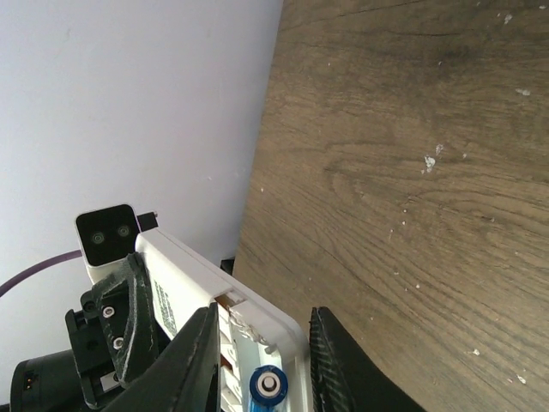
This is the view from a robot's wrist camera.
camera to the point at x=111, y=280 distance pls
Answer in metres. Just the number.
0.195
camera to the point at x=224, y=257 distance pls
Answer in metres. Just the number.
0.740
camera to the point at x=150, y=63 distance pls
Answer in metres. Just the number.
0.531
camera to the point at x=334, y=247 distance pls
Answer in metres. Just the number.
0.416
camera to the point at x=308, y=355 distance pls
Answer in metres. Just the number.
0.093
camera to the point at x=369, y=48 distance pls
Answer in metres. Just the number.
0.373
